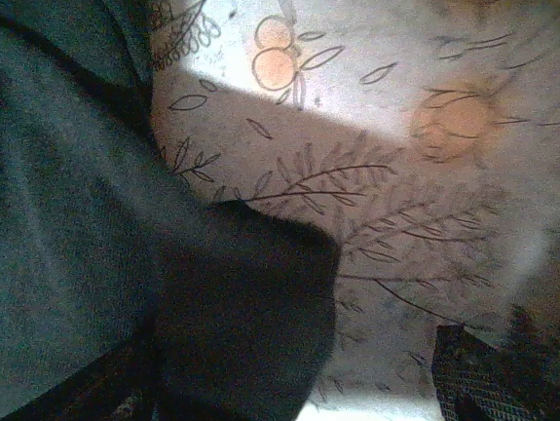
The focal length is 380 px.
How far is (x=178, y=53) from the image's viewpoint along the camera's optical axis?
0.297 feet

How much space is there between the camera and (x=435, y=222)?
0.093 metres

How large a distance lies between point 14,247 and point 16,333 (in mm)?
23

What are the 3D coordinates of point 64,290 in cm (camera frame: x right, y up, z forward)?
(-5.5, -2.0, 9.6)

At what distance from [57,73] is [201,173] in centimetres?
4.0

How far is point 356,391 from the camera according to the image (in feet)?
0.329

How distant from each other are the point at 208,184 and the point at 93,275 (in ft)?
0.121

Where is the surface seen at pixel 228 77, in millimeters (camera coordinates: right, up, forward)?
(-12, 31, 91)

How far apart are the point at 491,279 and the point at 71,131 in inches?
4.31

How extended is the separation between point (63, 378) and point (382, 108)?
109 millimetres

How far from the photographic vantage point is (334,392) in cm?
10.1

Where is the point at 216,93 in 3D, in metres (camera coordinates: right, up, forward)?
(-0.015, 0.028, 0.091)

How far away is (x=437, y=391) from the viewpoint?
3.60 inches

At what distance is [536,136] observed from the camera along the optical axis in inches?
3.51

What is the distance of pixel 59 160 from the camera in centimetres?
9.3

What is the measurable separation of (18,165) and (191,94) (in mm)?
46

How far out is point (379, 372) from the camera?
99mm

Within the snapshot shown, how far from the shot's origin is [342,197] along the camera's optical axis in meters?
0.093
